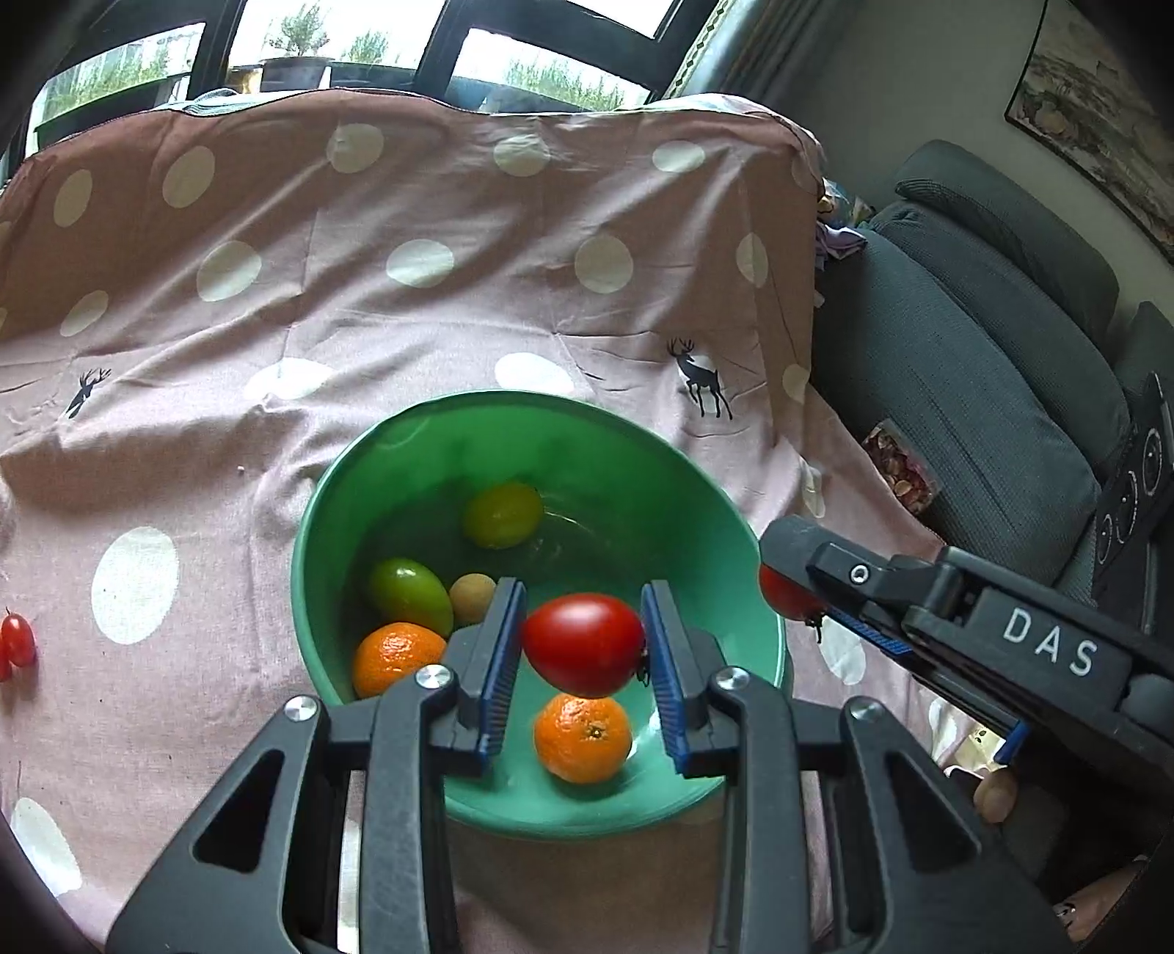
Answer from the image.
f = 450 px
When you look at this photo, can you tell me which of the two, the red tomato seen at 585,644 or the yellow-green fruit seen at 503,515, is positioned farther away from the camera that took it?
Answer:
yellow-green fruit
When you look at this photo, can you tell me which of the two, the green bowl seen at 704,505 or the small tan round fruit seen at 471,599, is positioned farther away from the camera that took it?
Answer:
green bowl
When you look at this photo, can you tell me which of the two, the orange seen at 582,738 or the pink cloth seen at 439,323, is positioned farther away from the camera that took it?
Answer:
pink cloth
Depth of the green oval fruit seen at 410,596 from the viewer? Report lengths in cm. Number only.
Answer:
18.1
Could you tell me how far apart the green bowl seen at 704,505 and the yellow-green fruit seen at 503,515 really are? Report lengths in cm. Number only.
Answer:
10.5
